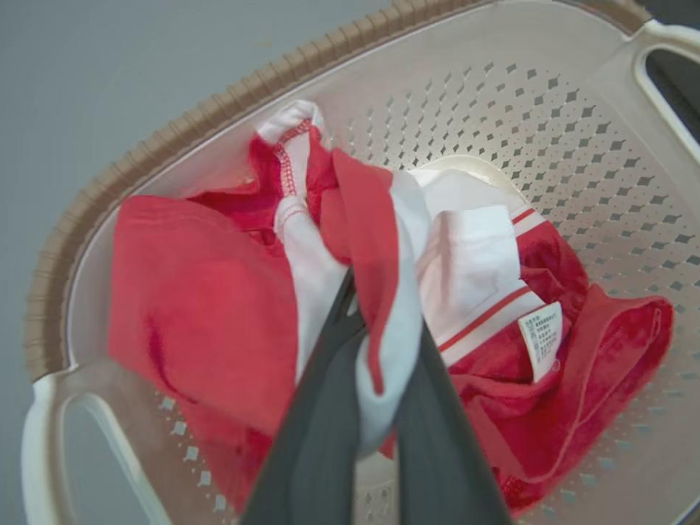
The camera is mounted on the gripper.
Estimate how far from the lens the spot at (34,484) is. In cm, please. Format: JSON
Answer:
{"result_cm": 9.8}
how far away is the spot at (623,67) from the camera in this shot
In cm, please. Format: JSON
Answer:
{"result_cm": 16.6}
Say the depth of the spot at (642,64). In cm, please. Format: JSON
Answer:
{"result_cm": 15.9}
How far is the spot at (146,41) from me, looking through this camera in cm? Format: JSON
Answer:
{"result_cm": 32.4}
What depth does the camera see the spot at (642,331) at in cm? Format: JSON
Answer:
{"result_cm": 17.8}
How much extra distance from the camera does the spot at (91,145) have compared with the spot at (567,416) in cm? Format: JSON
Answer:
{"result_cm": 15.1}
